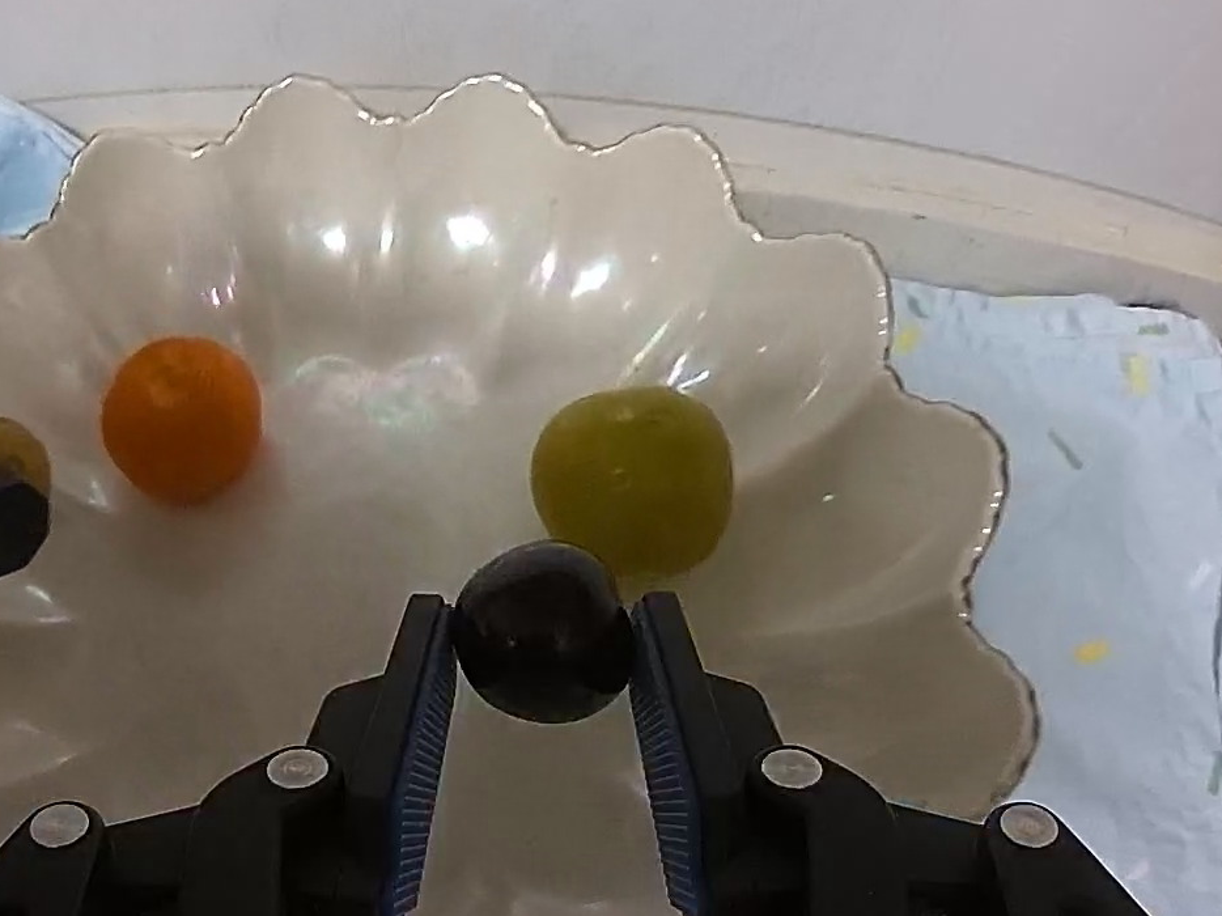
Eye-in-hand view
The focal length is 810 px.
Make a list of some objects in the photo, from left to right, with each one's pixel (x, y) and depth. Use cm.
- orange tangerine: [181, 416]; 19.0 cm
- green round fruit: [640, 479]; 17.5 cm

